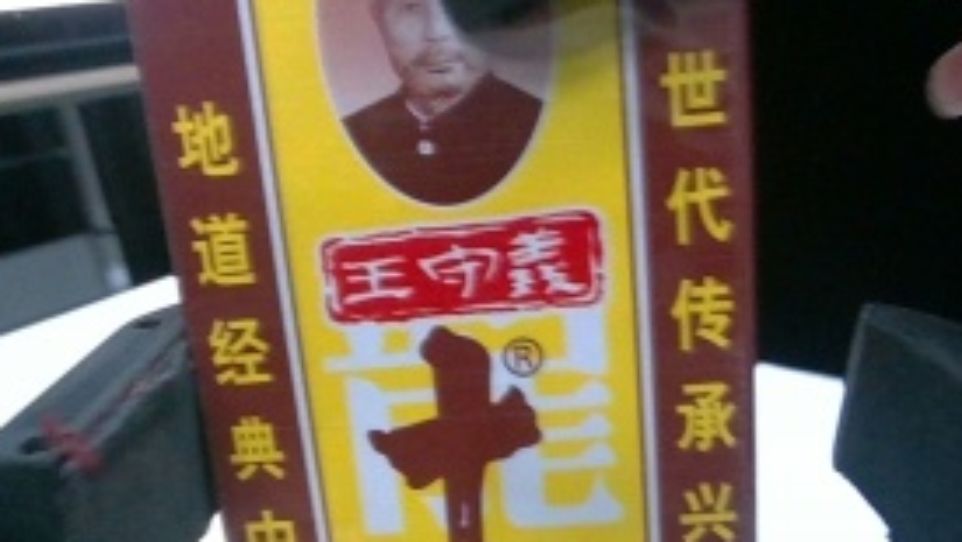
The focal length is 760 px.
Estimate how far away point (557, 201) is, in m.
0.074
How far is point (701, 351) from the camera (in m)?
0.077
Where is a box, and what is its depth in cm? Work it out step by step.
Pixel: (460, 204)
Endpoints: (186, 319), (753, 315)
Size in pixels = sqrt((753 - 186)^2 + (319 - 315)^2) = 567 px
True size: about 5.5 cm
Distance from the camera = focal length * true size / size in pixels = 760 * 5.5 / 567 = 7.4 cm
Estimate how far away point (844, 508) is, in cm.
28.9
